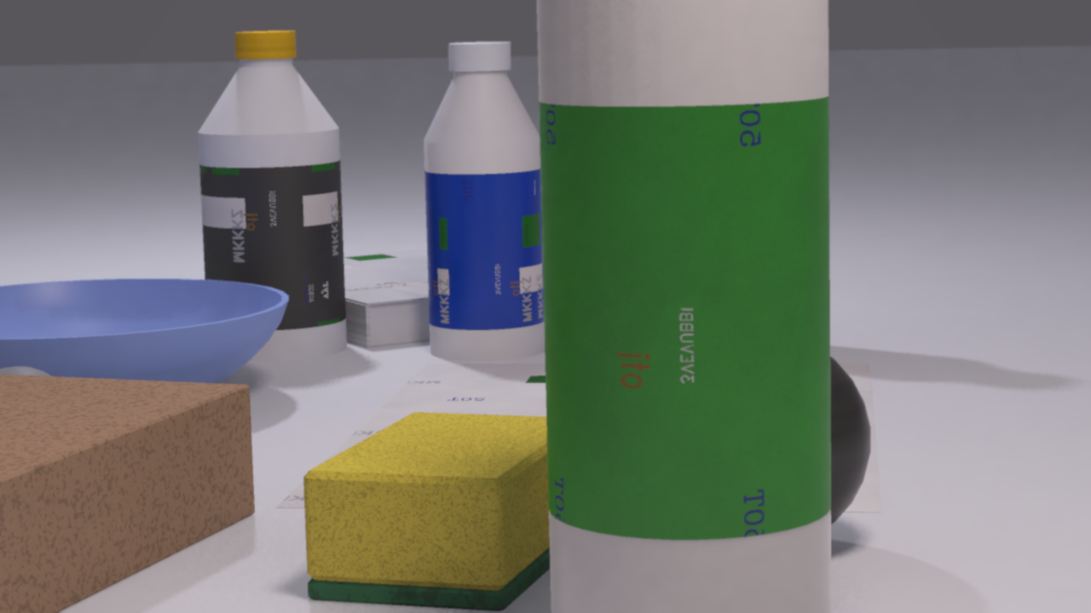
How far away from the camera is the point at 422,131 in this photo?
2.769 meters

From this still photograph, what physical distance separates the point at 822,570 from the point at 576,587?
65 millimetres

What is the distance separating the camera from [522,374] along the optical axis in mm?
1050

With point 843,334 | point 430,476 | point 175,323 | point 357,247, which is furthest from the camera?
point 357,247

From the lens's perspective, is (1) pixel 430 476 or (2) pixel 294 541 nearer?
(1) pixel 430 476

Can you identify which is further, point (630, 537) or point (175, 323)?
point (175, 323)

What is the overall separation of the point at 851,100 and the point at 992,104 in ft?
0.808

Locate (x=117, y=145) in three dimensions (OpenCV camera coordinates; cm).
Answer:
(-50.3, -19.0, 265.5)

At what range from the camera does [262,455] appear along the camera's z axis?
882mm

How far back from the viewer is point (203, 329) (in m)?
0.935

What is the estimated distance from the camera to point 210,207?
1107 millimetres

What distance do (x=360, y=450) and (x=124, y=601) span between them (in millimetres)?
84

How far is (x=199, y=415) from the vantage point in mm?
744

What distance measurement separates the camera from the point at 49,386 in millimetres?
782

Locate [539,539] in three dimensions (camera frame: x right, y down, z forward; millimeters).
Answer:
(-2, 71, 688)

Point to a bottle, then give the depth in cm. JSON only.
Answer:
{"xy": [483, 214], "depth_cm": 108.0}

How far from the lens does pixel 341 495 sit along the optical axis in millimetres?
665

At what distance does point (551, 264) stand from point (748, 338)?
0.057 metres
